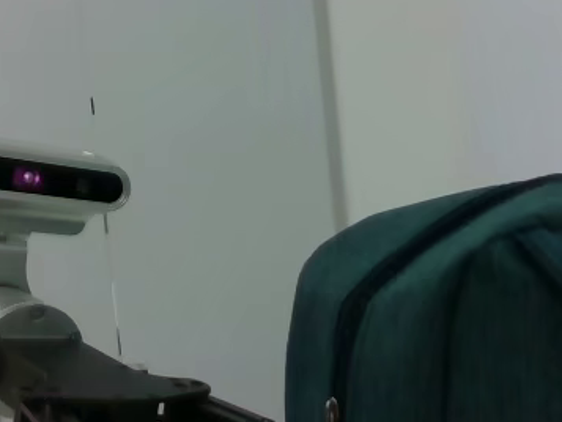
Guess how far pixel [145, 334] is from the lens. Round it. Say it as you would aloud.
One hundred forty-three centimetres.
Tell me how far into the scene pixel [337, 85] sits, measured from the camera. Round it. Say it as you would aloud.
One hundred thirty-six centimetres.
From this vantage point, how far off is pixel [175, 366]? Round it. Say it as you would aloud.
One hundred forty-four centimetres.
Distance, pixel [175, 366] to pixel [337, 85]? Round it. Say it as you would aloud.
Forty-eight centimetres.
